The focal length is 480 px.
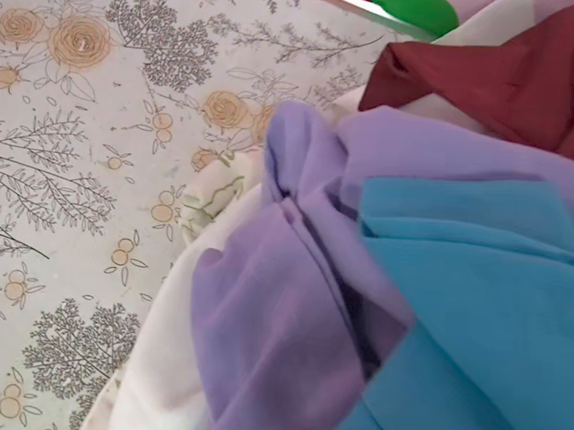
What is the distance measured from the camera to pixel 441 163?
0.571 feet

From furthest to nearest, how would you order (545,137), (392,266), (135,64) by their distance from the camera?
(135,64), (545,137), (392,266)

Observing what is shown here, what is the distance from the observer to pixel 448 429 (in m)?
0.124

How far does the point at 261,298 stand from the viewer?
18.0cm

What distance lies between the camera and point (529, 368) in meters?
0.119

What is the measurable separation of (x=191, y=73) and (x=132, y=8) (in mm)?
64

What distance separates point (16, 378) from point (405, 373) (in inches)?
8.23

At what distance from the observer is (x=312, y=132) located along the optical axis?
21.0 centimetres

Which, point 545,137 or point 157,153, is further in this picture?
point 157,153

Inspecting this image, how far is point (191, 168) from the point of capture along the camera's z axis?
1.015 feet

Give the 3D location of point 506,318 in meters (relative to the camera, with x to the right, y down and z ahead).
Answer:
(0.054, 0.025, 0.125)

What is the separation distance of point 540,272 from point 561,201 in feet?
0.113

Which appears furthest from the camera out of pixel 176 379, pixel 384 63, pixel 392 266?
pixel 384 63

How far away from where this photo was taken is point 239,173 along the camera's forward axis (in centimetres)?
26.1

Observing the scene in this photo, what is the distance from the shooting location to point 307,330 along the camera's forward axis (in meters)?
0.168

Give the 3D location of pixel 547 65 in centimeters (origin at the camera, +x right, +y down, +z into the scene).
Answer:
(11.4, -6.1, 23.9)

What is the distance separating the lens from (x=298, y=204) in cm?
19.6

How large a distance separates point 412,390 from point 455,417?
0.012 m

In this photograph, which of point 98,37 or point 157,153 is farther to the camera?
point 98,37

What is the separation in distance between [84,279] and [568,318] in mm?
234

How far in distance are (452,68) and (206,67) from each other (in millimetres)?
165

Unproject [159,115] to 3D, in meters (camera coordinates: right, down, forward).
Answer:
(-0.086, -0.061, 0.319)

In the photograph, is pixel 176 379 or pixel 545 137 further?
pixel 545 137
